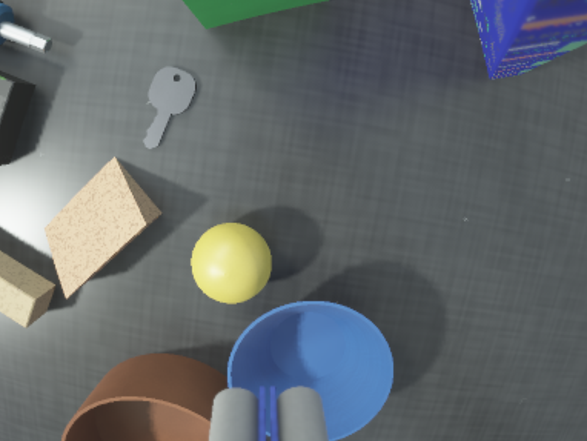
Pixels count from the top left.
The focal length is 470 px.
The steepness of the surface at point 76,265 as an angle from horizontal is 37 degrees.
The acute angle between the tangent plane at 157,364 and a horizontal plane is 88 degrees.
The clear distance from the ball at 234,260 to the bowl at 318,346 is 11 mm.
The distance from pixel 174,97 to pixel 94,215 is 75 mm.
